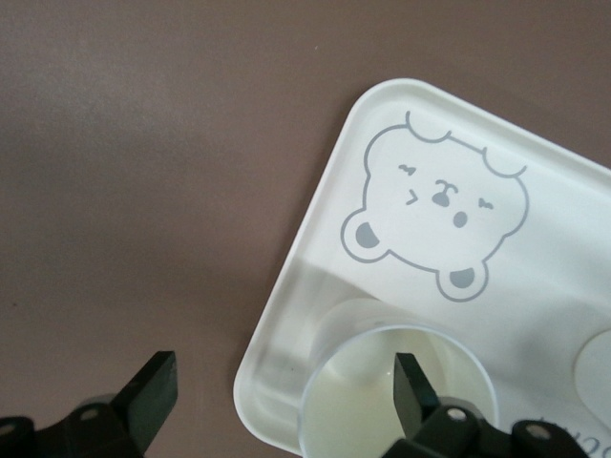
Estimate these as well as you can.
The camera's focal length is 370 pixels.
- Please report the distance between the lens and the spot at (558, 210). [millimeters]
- Approx. 218 mm.
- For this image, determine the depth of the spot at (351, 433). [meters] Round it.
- Approx. 0.18 m.
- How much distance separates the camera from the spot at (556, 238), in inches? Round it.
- Approx. 9 in.
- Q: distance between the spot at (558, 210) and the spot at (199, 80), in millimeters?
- Approx. 223 mm.
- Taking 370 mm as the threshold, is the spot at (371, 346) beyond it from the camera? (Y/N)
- N.
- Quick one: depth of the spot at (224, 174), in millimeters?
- Approx. 213 mm.
